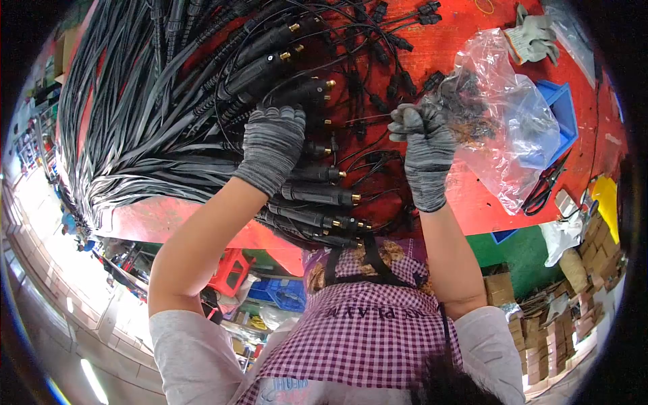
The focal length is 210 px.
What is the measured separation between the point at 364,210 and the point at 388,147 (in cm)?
16.4

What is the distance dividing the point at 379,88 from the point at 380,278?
0.325 m

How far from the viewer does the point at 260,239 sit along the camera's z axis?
58.0 cm

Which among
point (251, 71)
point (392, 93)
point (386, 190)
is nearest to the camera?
point (251, 71)

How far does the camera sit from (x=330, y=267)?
1.347ft

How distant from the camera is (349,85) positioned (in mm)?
283

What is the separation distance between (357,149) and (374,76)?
130mm

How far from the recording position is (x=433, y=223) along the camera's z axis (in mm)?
250

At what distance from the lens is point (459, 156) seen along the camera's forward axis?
32.2cm

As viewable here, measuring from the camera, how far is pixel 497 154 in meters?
0.188

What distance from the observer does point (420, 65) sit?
0.796ft

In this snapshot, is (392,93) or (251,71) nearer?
(251,71)

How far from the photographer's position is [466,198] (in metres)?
0.366

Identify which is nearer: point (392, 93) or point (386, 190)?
point (392, 93)

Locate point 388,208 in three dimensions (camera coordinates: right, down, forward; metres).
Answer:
(0.156, 0.005, 0.441)

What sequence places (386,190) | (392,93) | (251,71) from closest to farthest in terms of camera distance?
(251,71) < (392,93) < (386,190)

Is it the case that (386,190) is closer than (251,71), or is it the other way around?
(251,71)

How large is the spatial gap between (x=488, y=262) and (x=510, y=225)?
4.616 ft

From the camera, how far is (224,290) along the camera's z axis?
174.7 centimetres

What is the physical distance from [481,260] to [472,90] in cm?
178.7

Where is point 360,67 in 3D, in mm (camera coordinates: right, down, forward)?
(65, -211, 259)

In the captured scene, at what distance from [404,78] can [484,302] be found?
14.82 inches

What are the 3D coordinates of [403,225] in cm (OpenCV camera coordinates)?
(19.0, 4.3, 43.5)
